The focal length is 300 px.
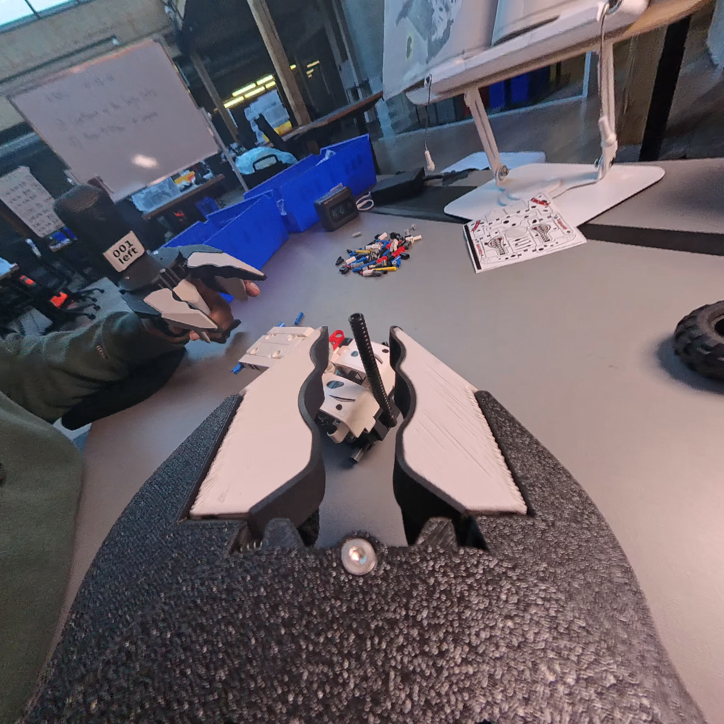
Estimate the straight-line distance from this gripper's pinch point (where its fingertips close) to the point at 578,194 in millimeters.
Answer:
390

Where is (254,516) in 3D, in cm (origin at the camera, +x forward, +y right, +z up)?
(6.2, -2.2, -3.2)

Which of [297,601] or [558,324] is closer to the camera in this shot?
[297,601]

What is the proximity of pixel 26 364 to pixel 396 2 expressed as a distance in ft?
2.200

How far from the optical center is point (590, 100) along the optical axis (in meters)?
2.849

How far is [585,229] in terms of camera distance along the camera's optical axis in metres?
0.322

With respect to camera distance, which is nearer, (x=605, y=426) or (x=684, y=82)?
(x=605, y=426)

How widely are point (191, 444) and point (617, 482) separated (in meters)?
0.199

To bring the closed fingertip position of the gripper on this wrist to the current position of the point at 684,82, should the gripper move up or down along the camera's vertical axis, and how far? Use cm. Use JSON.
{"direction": "up", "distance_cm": 208.7}

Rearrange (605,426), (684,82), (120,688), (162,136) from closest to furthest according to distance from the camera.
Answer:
1. (120,688)
2. (605,426)
3. (162,136)
4. (684,82)

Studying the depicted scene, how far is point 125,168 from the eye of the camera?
1986mm

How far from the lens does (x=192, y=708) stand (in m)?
0.037

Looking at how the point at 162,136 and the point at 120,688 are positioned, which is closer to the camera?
the point at 120,688

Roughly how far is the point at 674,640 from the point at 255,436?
0.577ft

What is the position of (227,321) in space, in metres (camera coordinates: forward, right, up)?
(0.401, -0.178, 0.054)

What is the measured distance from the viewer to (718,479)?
0.145 metres

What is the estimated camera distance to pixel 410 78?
0.401 meters

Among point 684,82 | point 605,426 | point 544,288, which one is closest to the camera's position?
point 605,426

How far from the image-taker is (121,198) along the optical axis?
6.644 ft

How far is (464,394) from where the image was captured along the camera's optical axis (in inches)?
3.73

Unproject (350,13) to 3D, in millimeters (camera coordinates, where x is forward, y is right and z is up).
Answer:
(4612, -180, 5293)

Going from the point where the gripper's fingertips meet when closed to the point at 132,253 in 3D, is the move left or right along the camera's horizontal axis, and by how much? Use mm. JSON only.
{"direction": "left", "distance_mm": 255}

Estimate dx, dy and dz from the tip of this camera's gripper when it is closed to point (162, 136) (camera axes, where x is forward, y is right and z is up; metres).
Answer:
(1.870, -1.330, 1.486)

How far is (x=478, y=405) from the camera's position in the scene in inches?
3.55

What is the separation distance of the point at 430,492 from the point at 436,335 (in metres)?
0.237

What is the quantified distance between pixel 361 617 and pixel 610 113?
482mm

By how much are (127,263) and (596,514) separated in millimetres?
438
